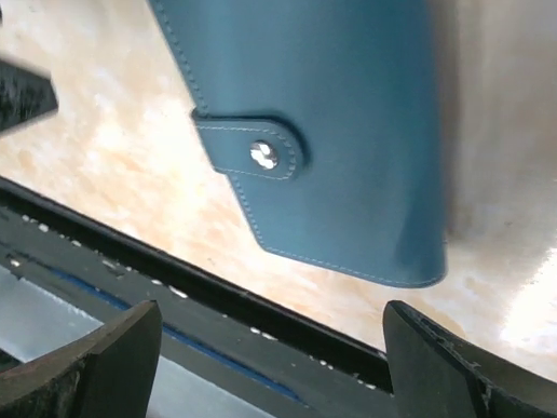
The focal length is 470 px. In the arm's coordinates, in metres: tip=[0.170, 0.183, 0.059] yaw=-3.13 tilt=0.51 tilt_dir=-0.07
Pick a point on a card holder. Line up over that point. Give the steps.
Card holder: pixel (304, 53)
Spot straight below the gripper: (314, 246)
Error right in the image ~ -0.006 m
Error up in the image ~ 0.071 m
Image right, in the arm's axes = (cos(yaw), sin(yaw)) = (cos(-3.13), sin(-3.13)) = (-1.000, -0.012)
Image up, in the arm's axes = (-sin(yaw), cos(yaw)) = (0.012, -1.000)
Move = error right * image right + error up * image up = -0.006 * (-1.000, -0.012) + 0.071 * (0.012, -1.000) = (0.007, -0.071) m
New position = tip + move = (0.170, 0.183) + (0.007, -0.071) = (0.177, 0.112) m
Distance to move = sqrt(0.007**2 + (-0.071)**2) = 0.071 m
Already lined up (within 0.02 m)? 0.071 >= 0.02, so no
